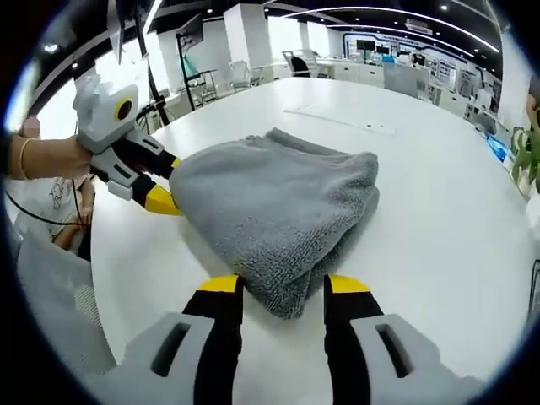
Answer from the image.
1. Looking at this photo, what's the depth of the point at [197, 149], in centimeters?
35.0 cm, roughly.
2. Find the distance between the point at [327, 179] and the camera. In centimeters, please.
Somewhere near 16.4 cm.
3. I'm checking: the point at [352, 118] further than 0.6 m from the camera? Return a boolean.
False
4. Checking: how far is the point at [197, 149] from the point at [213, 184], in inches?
Estimated: 9.2 in.
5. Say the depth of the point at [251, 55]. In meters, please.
Roughly 3.159 m.
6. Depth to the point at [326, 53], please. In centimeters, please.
Estimated at 475.4 cm.
